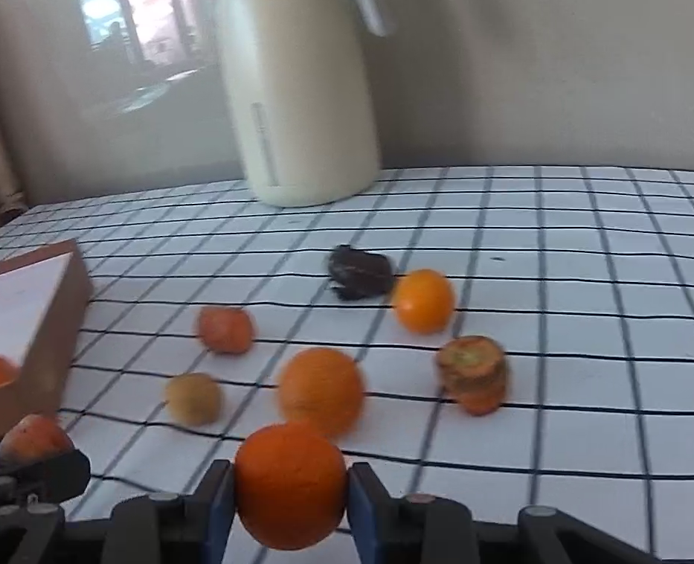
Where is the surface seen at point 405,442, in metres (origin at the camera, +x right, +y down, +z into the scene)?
(0.026, 0.068, 0.230)

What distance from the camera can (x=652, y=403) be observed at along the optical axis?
222 millimetres

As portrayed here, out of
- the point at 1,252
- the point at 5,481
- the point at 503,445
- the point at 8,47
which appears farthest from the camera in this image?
the point at 8,47

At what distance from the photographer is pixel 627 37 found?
469 mm

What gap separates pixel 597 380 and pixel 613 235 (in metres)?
0.172

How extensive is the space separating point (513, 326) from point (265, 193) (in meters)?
0.301

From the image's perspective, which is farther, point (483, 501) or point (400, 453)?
point (400, 453)

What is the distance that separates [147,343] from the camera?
1.113 ft

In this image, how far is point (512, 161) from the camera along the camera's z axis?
0.569 metres

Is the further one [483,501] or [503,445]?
[503,445]

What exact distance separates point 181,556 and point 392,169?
529 mm

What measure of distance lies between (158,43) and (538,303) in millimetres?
561

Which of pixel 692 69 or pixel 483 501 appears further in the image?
pixel 692 69

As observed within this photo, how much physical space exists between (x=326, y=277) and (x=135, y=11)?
19.08 inches

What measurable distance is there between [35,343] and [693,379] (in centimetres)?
34.4

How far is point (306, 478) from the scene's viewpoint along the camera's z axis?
0.121 meters

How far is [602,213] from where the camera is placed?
1.357ft

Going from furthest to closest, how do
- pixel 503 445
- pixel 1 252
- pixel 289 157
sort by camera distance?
pixel 1 252
pixel 289 157
pixel 503 445

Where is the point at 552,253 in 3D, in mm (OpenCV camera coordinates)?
(142, -22, 365)

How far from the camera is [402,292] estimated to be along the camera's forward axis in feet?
0.975

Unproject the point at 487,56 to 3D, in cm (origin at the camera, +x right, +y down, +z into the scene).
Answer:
(14.7, -23.3, 52.8)

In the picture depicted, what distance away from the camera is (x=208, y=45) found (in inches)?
24.04

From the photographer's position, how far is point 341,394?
226mm
